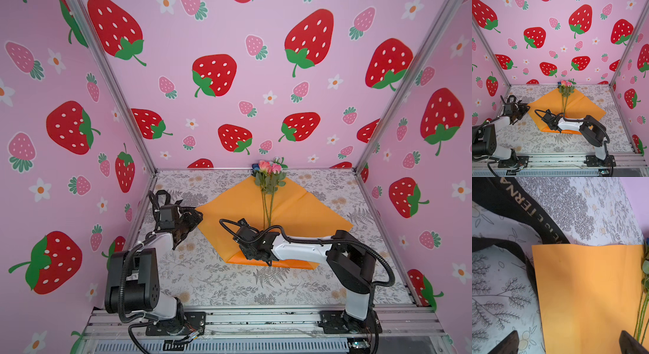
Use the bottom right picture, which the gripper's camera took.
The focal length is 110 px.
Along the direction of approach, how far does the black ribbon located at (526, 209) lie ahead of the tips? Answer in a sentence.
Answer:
The remaining forward travel before the fingers are even with the black ribbon located at (526, 209) is 8.2 cm.
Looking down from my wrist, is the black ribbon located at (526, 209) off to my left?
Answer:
yep
